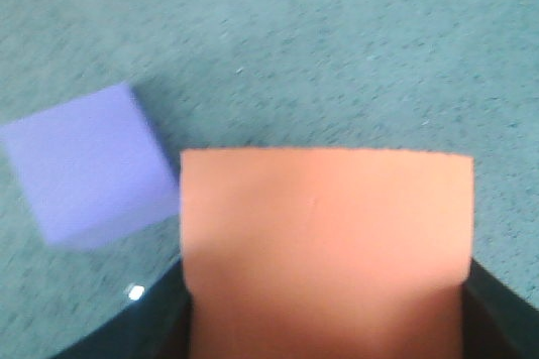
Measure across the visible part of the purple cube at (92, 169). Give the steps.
Real span ≈ 7.4 cm
Edges: (65, 103), (121, 236)
Span in the image = √((121 − 65)² + (236 − 103)²) = 144 px
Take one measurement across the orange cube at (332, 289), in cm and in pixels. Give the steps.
Real span ≈ 5.2 cm
Edges: (189, 289), (460, 289)
Span in the image = 460 − 189 = 271 px
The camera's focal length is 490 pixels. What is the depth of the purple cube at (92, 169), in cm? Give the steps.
Depth = focal length × real span ÷ span in the image = 490 × 7.4 ÷ 144 = 25.2 cm
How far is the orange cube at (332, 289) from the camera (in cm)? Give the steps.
Depth = focal length × real span ÷ span in the image = 490 × 5.2 ÷ 271 = 9.4 cm
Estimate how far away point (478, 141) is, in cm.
32.6
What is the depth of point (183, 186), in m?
0.095
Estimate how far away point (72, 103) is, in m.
0.235
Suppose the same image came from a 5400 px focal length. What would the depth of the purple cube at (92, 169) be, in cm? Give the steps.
Depth = focal length × real span ÷ span in the image = 5400 × 7.4 ÷ 144 = 277.5 cm
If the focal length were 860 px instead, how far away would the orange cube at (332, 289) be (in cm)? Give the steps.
Depth = focal length × real span ÷ span in the image = 860 × 5.2 ÷ 271 = 16.5 cm
